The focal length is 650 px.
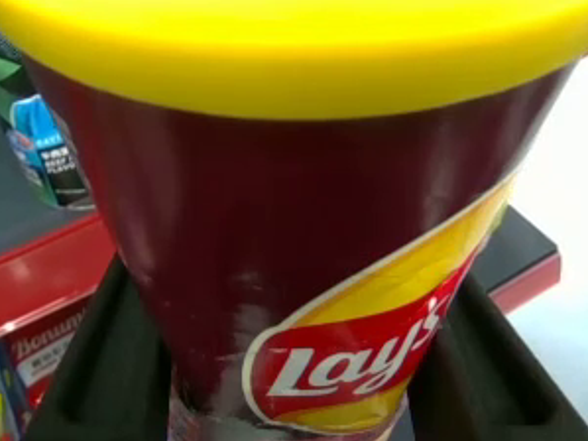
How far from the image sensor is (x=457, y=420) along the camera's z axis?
0.080m

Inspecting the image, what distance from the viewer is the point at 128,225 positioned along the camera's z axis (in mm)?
62

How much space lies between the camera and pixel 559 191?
167.2 cm

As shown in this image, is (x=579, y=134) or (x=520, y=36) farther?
(x=579, y=134)

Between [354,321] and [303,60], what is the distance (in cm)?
3.5

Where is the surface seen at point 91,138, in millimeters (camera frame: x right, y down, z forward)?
(-18, -7, 54)

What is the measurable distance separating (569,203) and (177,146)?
5.711 feet

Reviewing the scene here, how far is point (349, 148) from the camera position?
48 millimetres

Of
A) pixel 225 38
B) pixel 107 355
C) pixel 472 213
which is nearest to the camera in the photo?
pixel 225 38

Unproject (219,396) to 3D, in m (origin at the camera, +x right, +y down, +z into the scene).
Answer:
(-0.010, 0.023, 0.083)

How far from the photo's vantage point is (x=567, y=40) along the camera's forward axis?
0.147ft

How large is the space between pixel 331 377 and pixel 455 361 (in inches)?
0.72

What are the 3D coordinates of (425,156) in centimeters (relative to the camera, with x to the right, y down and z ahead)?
(1.0, -0.5, 5.0)

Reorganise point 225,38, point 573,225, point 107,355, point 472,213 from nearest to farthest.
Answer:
1. point 225,38
2. point 472,213
3. point 107,355
4. point 573,225

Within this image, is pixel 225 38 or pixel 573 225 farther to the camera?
pixel 573 225

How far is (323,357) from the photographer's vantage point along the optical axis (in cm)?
7.3

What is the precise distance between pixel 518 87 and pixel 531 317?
1.484 meters

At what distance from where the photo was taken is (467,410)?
0.078 metres

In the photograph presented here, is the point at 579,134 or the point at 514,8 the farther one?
the point at 579,134

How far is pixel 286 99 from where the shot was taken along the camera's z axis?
0.043 meters

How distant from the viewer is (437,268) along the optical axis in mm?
67

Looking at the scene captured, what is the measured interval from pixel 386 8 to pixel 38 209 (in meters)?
0.319

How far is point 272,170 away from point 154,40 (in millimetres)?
14
